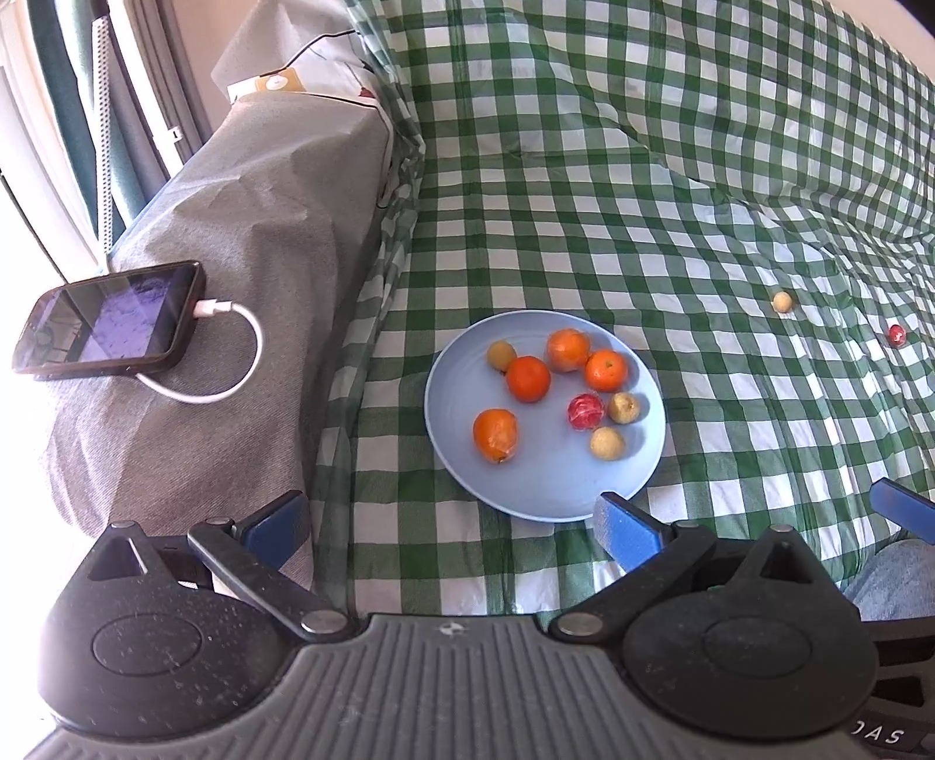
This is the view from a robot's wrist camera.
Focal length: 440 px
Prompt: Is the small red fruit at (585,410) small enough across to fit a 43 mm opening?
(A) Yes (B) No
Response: A

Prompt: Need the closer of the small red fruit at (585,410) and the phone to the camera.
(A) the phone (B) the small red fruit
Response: A

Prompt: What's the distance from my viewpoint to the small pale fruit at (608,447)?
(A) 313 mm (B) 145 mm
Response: A

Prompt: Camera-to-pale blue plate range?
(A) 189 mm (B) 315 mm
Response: B

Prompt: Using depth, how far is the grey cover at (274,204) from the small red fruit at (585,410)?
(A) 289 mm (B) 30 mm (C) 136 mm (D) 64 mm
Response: A

